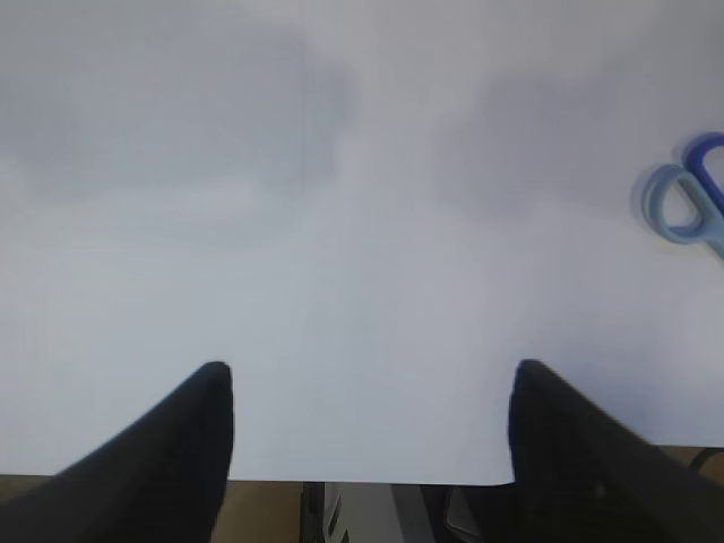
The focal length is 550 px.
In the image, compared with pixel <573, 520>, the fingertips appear higher.
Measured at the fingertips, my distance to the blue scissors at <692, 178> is 0.197 m.
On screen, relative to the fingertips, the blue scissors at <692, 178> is higher.
